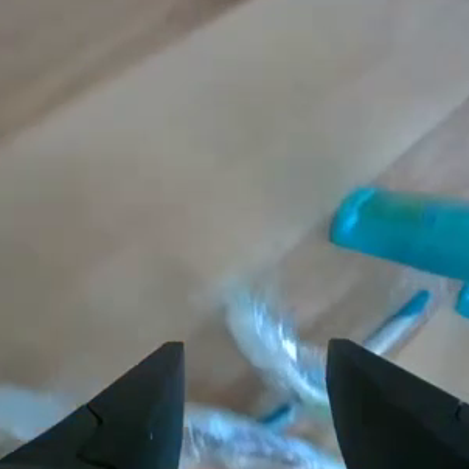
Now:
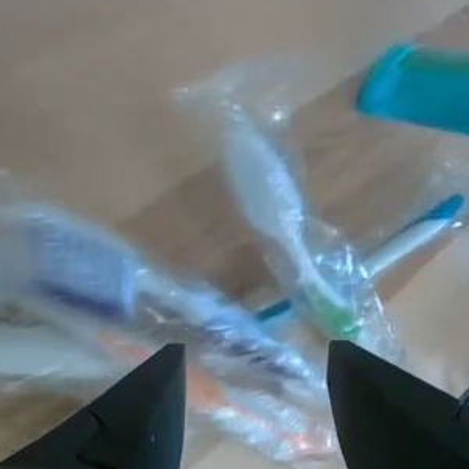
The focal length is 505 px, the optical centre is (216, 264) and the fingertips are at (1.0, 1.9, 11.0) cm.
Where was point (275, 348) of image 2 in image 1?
[282, 444]
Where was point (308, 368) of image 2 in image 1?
[314, 453]
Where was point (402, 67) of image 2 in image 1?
[360, 213]
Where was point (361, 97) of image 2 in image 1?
[332, 231]
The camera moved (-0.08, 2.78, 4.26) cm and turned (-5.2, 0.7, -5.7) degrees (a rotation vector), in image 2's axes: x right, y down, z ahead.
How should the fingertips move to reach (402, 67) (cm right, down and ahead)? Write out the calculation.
Same point in image 1: (360, 213)
Lens distortion: small
With the camera's turn undone = (360, 213) rotated by (5.2, -0.7, 5.7) degrees = (362, 181)
Parallax in y = 181 − 67 = 114 px
Pixels from centre = 181 − 264 = -83 px
Depth = (focal length × move down − pixels from centre × move ahead) / parallax = (505 × 2.78 − (-83) × 4.26) / 114 = (1403.9 − (-353.58)) / 114 = 1757.48 / 114 = 15.4 cm
Right of the camera ≈ 5.8 cm
Down from the camera ≈ -6.1 cm
From the fingertips = (right, down, depth) − fingertips = (5.8, -6.1, 15.4) − (1.0, 1.9, 11.0) = (4.8, -8.0, 4.4) cm
If I closed now, would that point be between the fingertips? no
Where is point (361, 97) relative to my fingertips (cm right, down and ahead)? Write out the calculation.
Same point in image 1: (332, 231)
Lens distortion: small
With the camera's turn undone = (332, 231) rotated by (5.2, -0.7, 5.7) degrees = (332, 196)
Parallax in y = 196 − 97 = 99 px
Pixels from centre = 196 − 264 = -68 px
Depth = (focal length × move down − pixels from centre × move ahead) / parallax = (505 × 2.78 − (-68) × 4.26) / 99 = (1403.9 − (-289.68)) / 99 = 1693.58 / 99 = 17.1 cm
Right of the camera = (x − centre x) × depth / focal length = (361 − 216) × 17.1 / 505 = 4.9 cm
Down from the camera = (y − centre y) × depth / focal length = (97 − 264) × 17.1 / 505 = -5.7 cm
From the fingertips = (right, down, depth) − fingertips = (4.9, -5.7, 17.1) − (1.0, 1.9, 11.0) = (3.9, -7.6, 6.1) cm
If I closed now, would that point be between the fingertips? no
